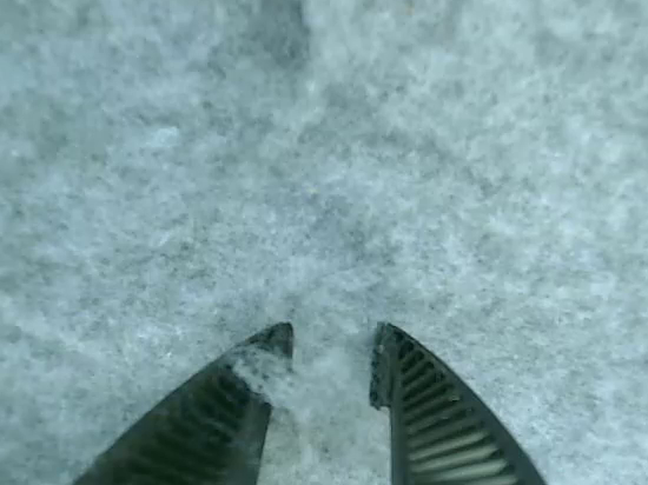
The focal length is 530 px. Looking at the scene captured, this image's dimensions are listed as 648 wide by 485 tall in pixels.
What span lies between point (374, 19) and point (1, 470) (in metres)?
0.140

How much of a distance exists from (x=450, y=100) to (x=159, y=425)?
0.265ft

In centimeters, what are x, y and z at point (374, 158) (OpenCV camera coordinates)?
(1.0, -1.7, 10.9)

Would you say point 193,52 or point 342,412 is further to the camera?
point 342,412

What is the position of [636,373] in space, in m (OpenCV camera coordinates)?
(0.073, 0.031, 0.123)

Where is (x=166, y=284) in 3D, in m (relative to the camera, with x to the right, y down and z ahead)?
(-0.035, 0.009, 0.120)

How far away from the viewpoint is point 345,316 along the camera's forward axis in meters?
0.120

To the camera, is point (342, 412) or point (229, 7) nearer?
point (229, 7)

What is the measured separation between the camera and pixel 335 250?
115 mm

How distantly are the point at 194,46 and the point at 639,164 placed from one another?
9.3cm

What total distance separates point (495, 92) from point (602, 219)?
0.036 metres

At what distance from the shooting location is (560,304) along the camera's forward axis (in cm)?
11.7

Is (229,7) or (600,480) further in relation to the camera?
(600,480)

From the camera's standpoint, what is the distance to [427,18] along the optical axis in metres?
0.102

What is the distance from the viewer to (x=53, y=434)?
133 mm

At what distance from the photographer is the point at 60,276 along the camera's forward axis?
0.120 metres

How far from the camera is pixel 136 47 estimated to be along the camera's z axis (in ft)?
0.346

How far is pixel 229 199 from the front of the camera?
11.3 centimetres

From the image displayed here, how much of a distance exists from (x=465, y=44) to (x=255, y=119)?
4.4cm

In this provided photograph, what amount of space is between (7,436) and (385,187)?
111 millimetres

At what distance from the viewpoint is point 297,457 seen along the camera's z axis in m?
0.133
